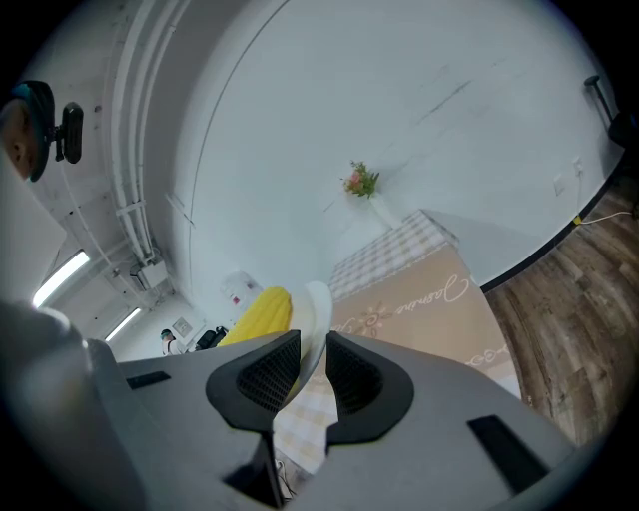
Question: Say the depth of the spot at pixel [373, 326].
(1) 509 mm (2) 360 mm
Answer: (2)

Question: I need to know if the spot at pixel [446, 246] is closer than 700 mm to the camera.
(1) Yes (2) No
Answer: (1)

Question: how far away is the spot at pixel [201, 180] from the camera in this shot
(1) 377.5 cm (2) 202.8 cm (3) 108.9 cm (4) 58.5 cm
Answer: (3)

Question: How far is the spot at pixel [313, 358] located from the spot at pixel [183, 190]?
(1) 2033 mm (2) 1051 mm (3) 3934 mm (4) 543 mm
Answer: (1)

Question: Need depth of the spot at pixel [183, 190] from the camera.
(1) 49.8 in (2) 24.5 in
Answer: (1)

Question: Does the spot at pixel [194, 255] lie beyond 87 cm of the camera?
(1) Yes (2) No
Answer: (1)

